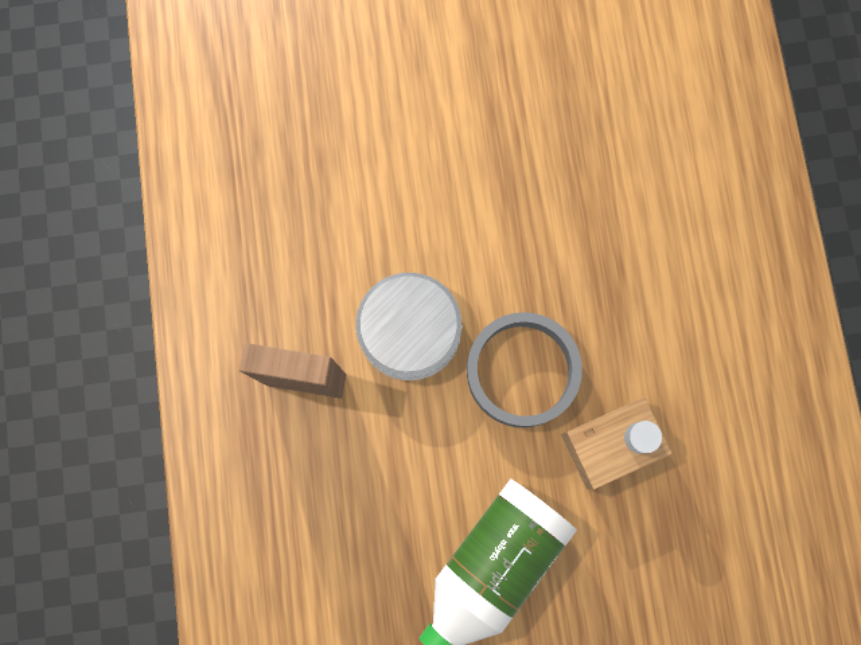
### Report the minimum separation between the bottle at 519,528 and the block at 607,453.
3cm

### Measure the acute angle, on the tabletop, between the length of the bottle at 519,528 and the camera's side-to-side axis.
52°

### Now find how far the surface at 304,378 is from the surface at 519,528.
19cm

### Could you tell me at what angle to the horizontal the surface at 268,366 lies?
0°

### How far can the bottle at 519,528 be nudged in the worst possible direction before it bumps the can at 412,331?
10cm

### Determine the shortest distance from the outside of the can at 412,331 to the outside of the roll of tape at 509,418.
1cm

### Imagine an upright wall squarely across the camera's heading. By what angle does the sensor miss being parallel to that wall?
80°

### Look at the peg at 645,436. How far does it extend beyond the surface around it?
2cm

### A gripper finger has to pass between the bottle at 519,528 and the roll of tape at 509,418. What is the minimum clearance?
4cm

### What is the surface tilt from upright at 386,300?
90°

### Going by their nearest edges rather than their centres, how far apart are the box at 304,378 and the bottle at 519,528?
15cm

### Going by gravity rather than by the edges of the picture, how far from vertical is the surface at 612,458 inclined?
90°

